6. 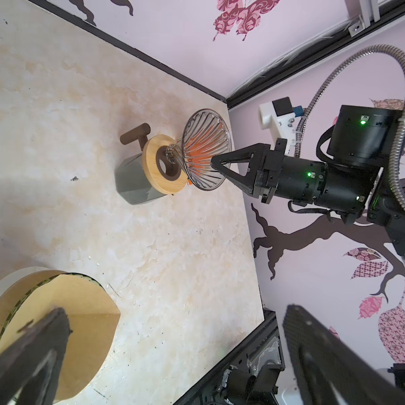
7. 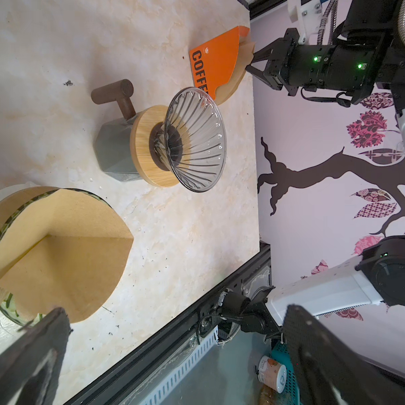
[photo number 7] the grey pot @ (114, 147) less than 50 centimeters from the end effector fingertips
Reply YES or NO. YES
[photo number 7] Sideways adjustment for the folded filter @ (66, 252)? left 10.1 centimeters
